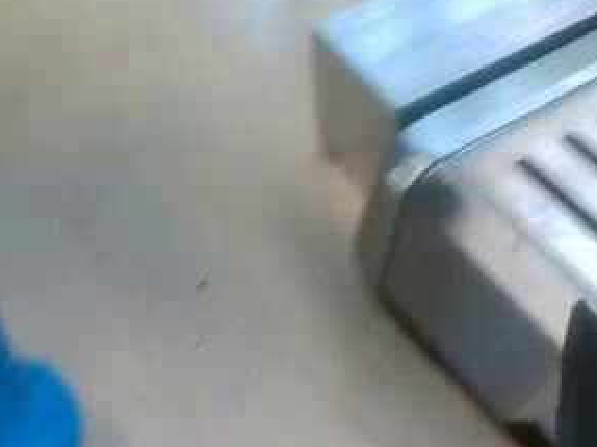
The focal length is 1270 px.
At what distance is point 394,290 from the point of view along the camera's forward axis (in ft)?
1.217

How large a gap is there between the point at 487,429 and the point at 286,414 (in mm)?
56

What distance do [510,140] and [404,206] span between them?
0.034m

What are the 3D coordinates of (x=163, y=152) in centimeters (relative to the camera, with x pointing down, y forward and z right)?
(-2.5, 44.4, -4.7)

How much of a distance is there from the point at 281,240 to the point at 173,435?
3.11 inches

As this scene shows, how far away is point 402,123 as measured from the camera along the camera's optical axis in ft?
1.237

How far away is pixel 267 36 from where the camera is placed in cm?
48.2

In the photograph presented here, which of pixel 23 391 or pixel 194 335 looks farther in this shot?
pixel 194 335

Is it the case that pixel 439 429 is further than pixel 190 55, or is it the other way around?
pixel 190 55

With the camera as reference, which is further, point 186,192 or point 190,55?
point 190,55

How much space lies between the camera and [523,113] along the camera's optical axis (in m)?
0.364

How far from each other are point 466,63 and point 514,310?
0.305 ft

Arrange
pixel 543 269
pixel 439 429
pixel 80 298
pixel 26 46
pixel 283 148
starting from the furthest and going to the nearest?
pixel 26 46
pixel 283 148
pixel 80 298
pixel 439 429
pixel 543 269

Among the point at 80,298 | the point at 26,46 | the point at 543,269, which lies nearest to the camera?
the point at 543,269

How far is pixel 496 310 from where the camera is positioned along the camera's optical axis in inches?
12.93

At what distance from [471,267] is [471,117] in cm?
5.3

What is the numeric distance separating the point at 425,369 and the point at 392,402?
0.049ft

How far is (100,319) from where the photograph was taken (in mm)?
394

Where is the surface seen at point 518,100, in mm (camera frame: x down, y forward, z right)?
(-35, 369, 62)

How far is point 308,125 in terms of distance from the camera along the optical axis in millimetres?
446

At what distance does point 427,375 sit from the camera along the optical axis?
0.371m

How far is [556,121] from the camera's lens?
357 mm

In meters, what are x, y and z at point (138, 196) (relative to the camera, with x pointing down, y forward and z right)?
(-0.009, 0.429, -0.054)
